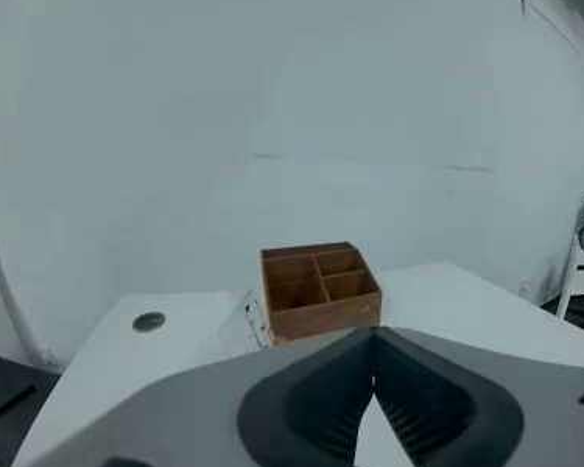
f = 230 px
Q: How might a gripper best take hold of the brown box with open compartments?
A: Grip one upright wall firmly from above.
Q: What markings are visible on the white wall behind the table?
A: The wall bears a few faint, dark, roughly horizontal streaks.
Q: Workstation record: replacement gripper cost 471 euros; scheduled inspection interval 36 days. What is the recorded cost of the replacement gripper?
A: The recorded cost of the replacement gripper is 471 euros.
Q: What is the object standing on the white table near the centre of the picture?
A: A brown compartmented organiser
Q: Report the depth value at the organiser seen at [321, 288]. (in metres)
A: 0.408 metres.
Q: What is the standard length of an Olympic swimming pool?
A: An Olympic swimming pool is 50 metres long.
